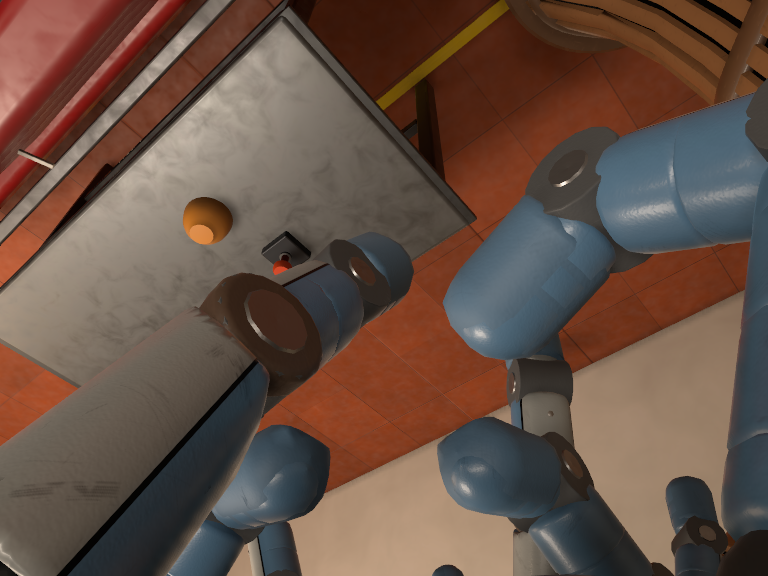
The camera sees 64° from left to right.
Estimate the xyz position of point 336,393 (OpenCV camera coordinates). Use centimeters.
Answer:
(-23.6, 52.3, 302.1)

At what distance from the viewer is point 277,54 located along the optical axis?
1.157 m

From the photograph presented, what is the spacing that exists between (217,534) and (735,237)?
13.1 centimetres

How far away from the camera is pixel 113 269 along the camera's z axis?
1.492 m

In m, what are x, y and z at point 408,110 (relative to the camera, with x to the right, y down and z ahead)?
(0.084, -0.608, 2.085)

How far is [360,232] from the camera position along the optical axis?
141.3 centimetres

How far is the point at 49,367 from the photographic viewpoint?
172.1 centimetres

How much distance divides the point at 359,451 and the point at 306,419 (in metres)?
0.380

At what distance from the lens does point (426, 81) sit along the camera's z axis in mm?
1995

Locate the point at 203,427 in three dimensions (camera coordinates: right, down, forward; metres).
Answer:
(-0.023, 0.017, 0.076)

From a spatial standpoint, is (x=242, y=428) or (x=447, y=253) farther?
(x=447, y=253)

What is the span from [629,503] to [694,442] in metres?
0.338

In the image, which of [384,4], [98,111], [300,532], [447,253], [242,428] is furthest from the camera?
[300,532]

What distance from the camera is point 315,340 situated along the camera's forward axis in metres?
0.107

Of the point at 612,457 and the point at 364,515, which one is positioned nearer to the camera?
the point at 612,457

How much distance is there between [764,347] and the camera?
2.46 inches

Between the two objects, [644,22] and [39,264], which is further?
[39,264]

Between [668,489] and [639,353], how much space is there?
2.601 metres

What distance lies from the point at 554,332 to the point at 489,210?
7.457ft

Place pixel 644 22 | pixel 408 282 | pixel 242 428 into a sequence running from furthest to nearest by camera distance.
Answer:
1. pixel 644 22
2. pixel 408 282
3. pixel 242 428

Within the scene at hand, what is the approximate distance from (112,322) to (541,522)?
1636 millimetres

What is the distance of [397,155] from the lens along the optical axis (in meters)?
1.287

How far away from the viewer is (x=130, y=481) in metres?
0.064
